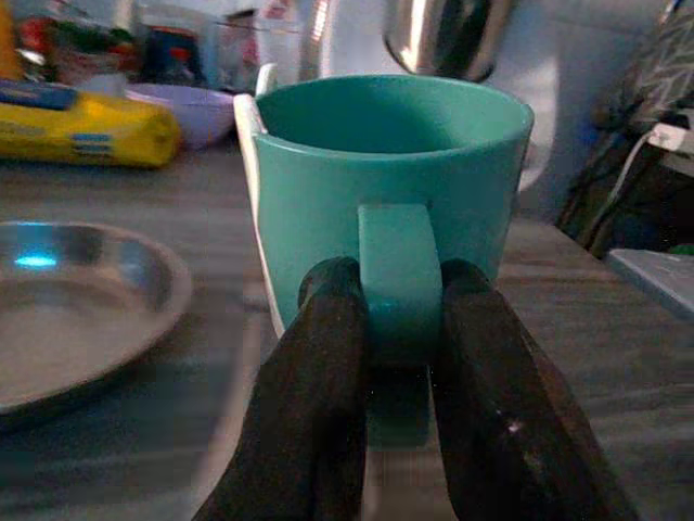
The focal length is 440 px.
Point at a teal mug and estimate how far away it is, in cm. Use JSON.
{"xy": [392, 173], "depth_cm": 8.7}
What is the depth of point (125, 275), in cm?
24.0
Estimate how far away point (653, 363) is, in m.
0.270
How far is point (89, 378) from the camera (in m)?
0.151
